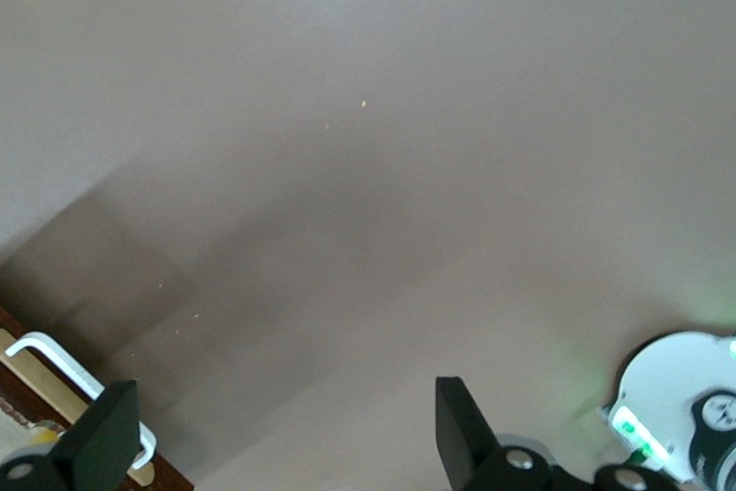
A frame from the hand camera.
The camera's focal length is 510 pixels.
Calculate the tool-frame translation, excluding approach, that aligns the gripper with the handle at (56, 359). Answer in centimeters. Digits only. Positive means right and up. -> (-22.2, -11.0)
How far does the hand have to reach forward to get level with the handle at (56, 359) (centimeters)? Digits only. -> 27.2
